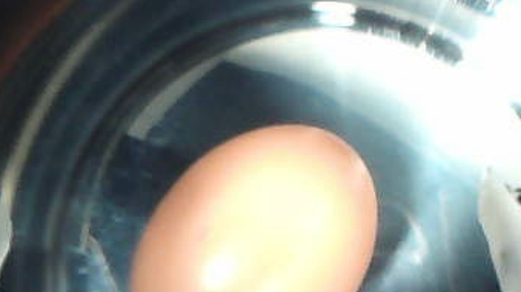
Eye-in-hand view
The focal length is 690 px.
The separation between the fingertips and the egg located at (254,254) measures 1 centimeter.
